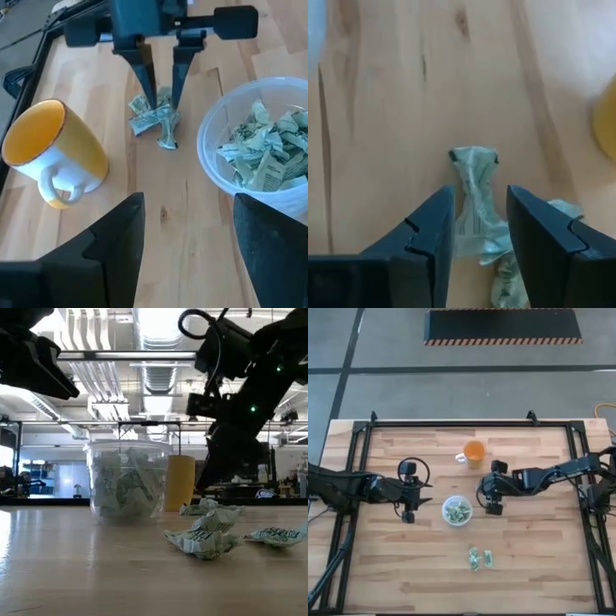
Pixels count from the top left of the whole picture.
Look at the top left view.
Q: How far are the gripper fingertips from the orange cup at column 51, row 150 in cm? Format: JSON
A: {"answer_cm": 20.3}
